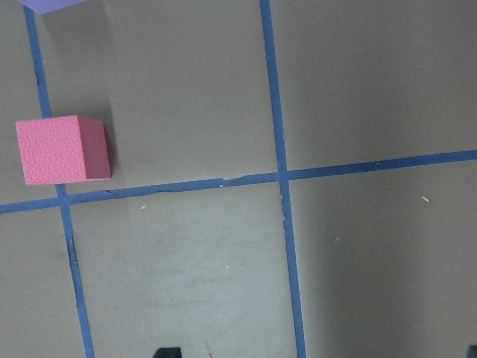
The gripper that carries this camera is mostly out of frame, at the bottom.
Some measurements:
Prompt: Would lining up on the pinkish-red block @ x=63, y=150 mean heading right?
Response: no

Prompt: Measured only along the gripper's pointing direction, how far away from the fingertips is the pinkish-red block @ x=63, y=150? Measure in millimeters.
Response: 299

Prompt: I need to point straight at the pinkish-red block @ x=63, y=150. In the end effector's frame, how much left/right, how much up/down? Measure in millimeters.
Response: left: 232, up: 62

